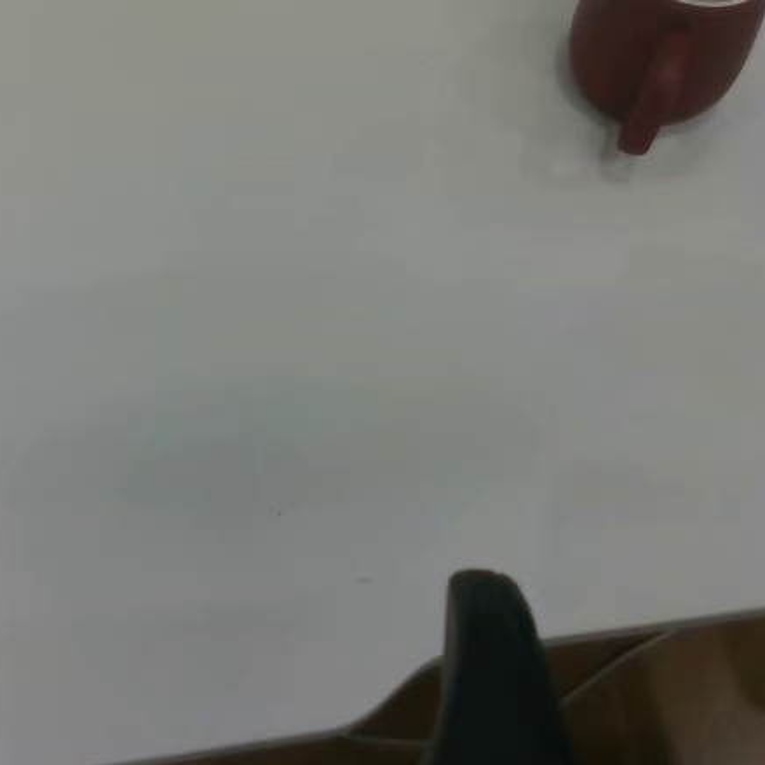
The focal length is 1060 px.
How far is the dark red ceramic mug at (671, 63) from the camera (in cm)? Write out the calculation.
Real size ≈ 8.7 cm
Edge pixels: (570, 63), (743, 63)
Apparent size = 743 − 570 = 173 px
Depth = focal length × real size ÷ apparent size = 1060 × 8.7 ÷ 173 = 53.3 cm
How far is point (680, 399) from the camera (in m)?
0.508
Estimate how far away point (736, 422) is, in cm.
50.4
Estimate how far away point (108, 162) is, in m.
0.561
